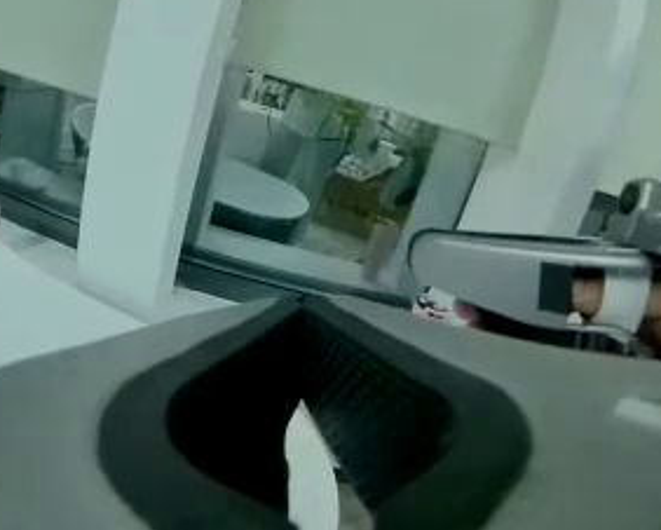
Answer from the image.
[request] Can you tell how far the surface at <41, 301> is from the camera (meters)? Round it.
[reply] Approximately 0.72 meters
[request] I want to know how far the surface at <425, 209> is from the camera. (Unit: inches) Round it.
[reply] Approximately 48 inches
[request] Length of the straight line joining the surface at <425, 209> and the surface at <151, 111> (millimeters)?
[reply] Approximately 931 millimeters
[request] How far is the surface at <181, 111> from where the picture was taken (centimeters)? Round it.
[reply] Approximately 60 centimeters
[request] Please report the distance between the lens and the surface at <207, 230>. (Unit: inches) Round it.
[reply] Approximately 48 inches
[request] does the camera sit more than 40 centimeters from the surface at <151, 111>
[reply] Yes
